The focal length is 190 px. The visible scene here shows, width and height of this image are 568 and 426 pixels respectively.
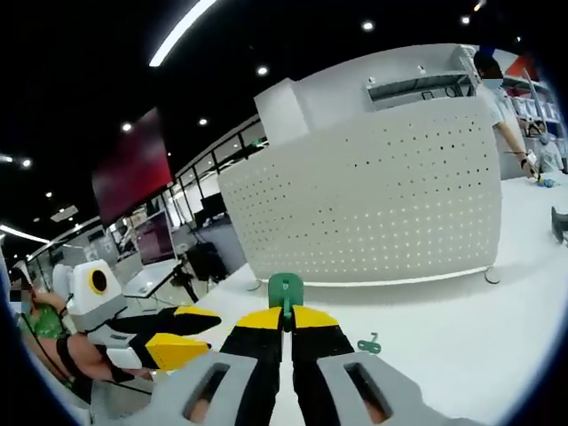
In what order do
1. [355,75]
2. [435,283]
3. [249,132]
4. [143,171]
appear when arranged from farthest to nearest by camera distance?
[249,132]
[355,75]
[143,171]
[435,283]

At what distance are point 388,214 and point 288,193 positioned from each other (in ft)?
0.735

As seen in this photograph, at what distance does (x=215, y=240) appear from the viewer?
246.9 cm

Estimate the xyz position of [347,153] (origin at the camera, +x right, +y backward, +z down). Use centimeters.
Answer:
(11.6, -33.3, -12.6)

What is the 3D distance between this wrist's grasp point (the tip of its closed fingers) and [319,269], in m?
0.351

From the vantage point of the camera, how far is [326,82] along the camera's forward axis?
2.222 m

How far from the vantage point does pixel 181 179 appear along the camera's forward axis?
16.945ft

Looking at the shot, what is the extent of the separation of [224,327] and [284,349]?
0.191 meters

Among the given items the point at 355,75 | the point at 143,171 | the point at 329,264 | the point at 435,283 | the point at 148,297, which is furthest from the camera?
the point at 355,75

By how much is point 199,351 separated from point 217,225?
2.453 meters

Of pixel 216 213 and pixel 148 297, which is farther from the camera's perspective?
pixel 216 213

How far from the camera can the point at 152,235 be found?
0.728 meters

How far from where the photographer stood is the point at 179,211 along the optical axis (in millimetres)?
5261

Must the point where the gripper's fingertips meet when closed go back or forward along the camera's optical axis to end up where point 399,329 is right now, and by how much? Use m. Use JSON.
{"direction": "forward", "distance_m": 0.119}

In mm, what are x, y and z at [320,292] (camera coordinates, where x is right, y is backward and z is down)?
(87, -452, 188)

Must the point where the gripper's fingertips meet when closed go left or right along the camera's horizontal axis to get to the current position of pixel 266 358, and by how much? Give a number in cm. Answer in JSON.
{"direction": "left", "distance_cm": 1.9}

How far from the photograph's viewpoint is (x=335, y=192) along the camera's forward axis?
1.223ft

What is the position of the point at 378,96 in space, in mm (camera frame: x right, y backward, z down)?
(1158, -1792, -1561)

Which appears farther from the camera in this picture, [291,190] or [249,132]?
[249,132]

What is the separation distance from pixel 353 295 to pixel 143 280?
0.834 metres

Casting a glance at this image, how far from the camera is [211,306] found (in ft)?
1.711

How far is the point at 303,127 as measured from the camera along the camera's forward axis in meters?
2.397

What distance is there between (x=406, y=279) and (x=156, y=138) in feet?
2.970

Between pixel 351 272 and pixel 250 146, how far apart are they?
3810mm

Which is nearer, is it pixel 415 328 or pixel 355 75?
pixel 415 328

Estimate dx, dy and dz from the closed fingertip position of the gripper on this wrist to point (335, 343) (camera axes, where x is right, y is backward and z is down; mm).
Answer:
(9, 63, -3)

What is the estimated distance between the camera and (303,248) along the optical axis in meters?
0.467
